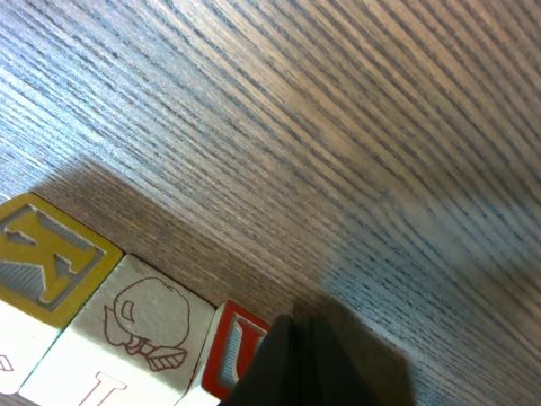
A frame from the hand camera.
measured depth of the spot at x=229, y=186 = 9.4 centimeters.
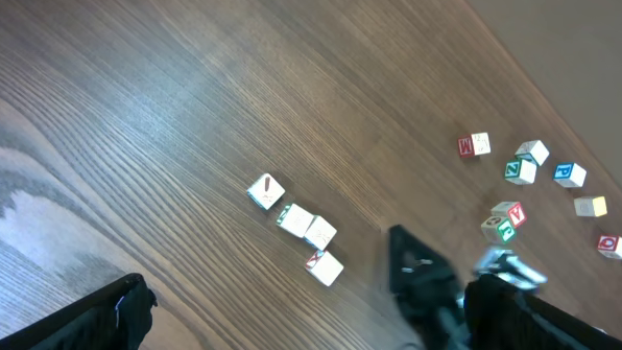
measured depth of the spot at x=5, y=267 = 33.1 centimeters.
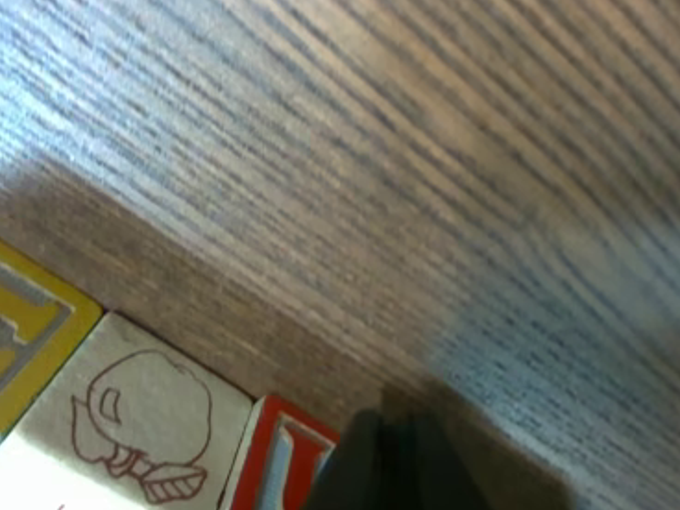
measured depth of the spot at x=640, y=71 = 7.7 centimeters.
